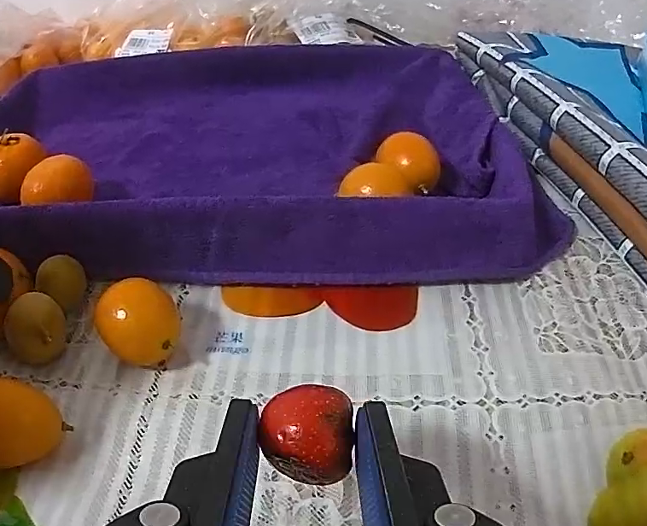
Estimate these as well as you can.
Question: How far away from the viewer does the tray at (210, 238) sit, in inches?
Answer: Roughly 8.3 inches from the viewpoint.

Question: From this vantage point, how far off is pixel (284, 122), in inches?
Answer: 13.2 inches or so.

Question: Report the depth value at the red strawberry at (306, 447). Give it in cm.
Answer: Around 10.7 centimeters.

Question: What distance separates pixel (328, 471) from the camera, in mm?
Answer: About 109 millimeters from the camera.

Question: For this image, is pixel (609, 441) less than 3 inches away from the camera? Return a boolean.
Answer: False

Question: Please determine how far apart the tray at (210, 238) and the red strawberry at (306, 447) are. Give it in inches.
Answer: Just about 4.9 inches.

